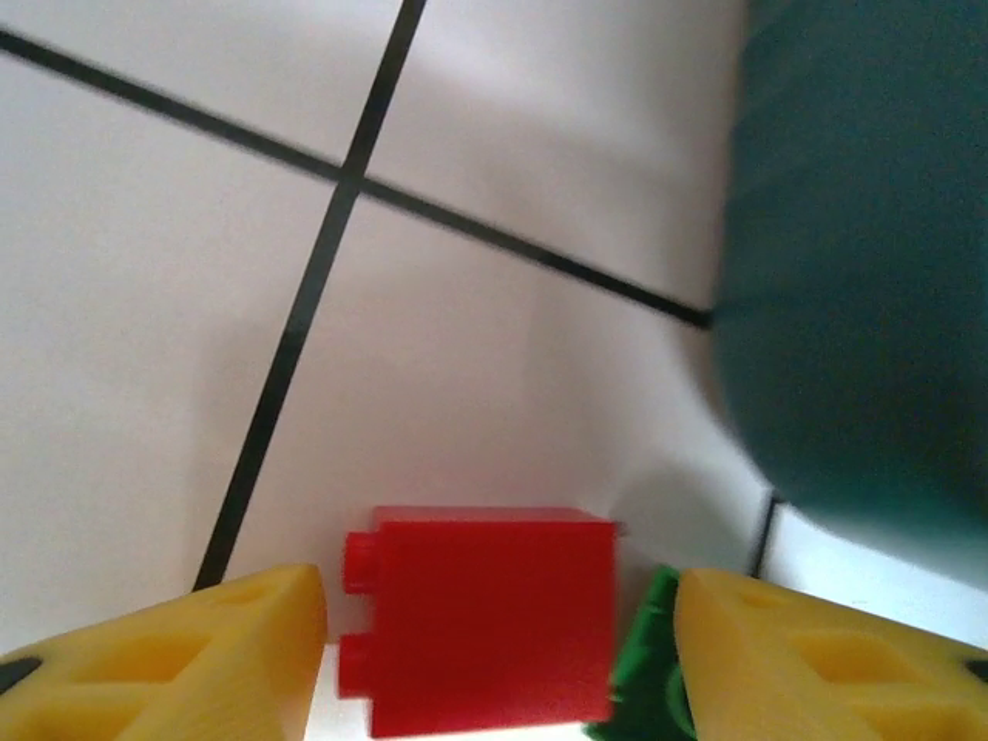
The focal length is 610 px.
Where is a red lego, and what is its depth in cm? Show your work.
Pixel: (491, 636)
Opposite edges: (374, 622), (613, 622)
Apparent size = 613 - 374 = 239 px
True size: about 3.8 cm
Depth = focal length * true size / apparent size = 610 * 3.8 / 239 = 9.7 cm
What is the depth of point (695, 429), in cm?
12.2
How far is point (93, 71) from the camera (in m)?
0.096
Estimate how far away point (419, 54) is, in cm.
11.1
